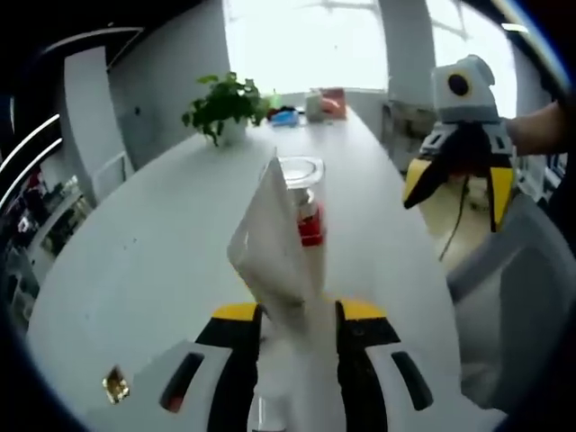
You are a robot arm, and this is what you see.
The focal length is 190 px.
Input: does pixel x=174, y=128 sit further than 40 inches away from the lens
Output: yep
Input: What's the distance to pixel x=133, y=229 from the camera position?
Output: ~14.3 inches
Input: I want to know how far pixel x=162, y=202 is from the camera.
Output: ~17.5 inches
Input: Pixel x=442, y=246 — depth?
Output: ~46.4 inches
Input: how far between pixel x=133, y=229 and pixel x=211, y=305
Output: ~13.5 inches
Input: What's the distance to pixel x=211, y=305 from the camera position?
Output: ~8.5 inches
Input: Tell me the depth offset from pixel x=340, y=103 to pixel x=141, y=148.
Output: ~52.2 inches
